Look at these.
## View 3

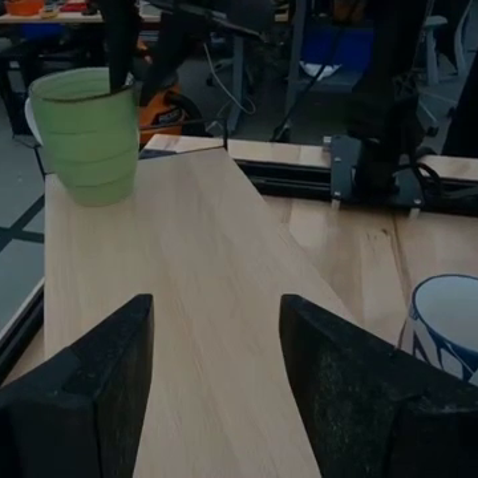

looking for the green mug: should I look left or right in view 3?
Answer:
Left.
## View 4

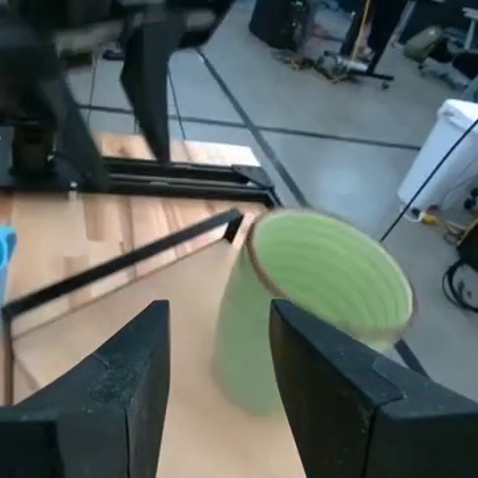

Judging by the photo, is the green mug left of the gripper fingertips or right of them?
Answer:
Right.
